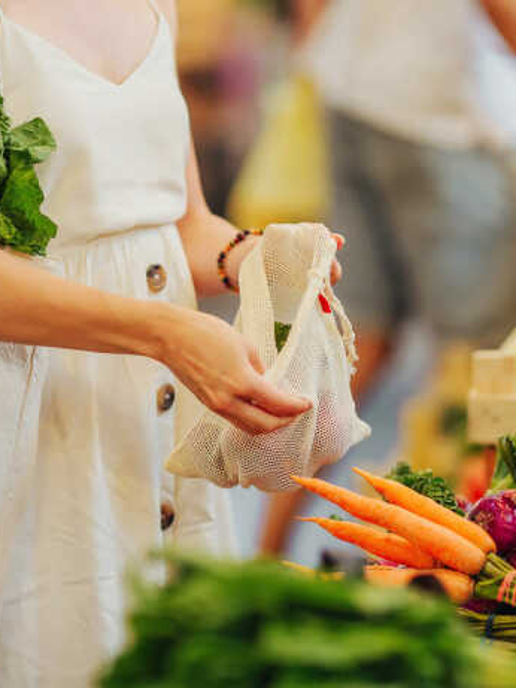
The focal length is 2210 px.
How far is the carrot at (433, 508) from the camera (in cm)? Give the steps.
Endpoints: (354, 471), (496, 545)
Real span ~ 13.9 cm
Span in pixels = sqrt((496 - 354)**2 + (545 - 471)**2) = 160 px
Distance from the camera = focal length * real span / span in pixels = 2210 * 13.9 / 160 = 192.0 cm
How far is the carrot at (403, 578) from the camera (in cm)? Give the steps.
Endpoints: (365, 567), (473, 591)
Real span ~ 9.3 cm
Span in pixels = sqrt((473 - 365)**2 + (591 - 567)**2) = 111 px
Distance from the camera = focal length * real span / span in pixels = 2210 * 9.3 / 111 = 185.2 cm
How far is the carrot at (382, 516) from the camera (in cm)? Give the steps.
Endpoints: (300, 479), (477, 573)
Real span ~ 17.1 cm
Span in pixels = sqrt((477 - 300)**2 + (573 - 479)**2) = 200 px
Distance from the camera = focal length * real span / span in pixels = 2210 * 17.1 / 200 = 189.0 cm
